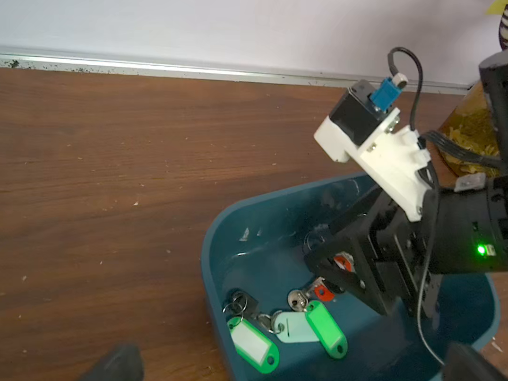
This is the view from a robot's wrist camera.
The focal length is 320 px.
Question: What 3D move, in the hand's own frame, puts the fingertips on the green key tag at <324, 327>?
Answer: 34 millimetres right, then 150 millimetres down, then 126 millimetres forward.

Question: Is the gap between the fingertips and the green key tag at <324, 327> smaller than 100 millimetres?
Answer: No.

